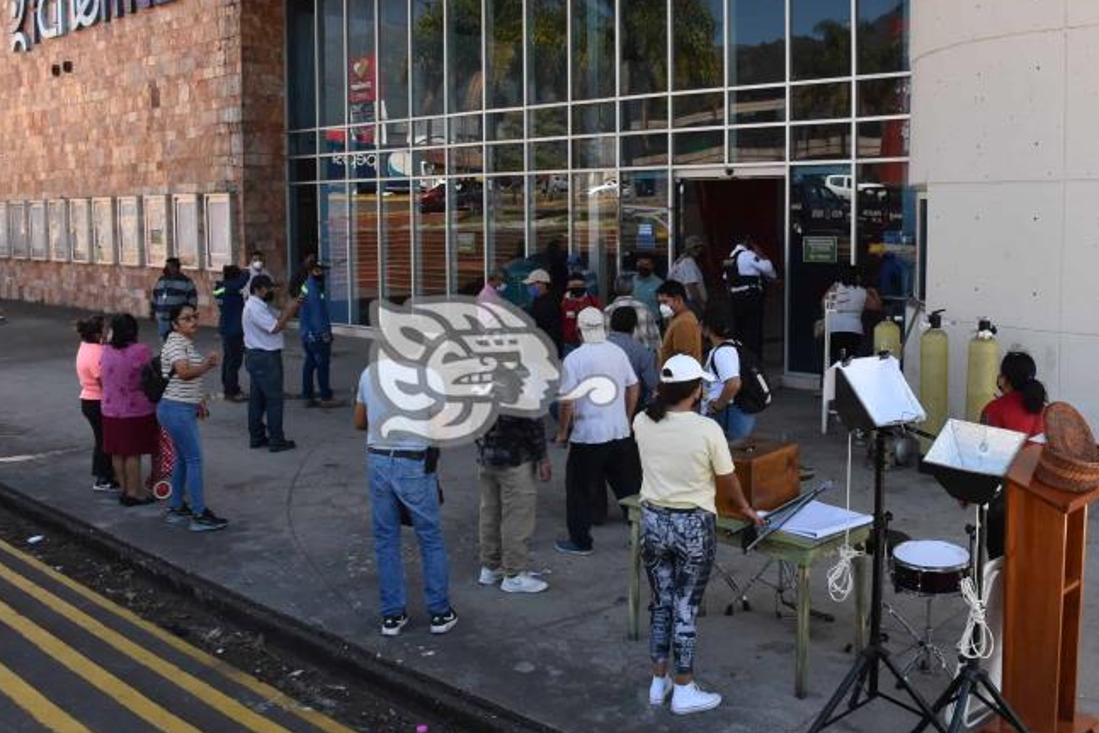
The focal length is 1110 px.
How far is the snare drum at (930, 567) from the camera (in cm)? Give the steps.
Opposite edges: (890, 567), (969, 567)
True span ≈ 36.1 cm
Span in pixels = 969 - 890 = 79 px
Depth = focal length * true span / span in pixels = 1110 * 36.1 / 79 = 507.2 cm
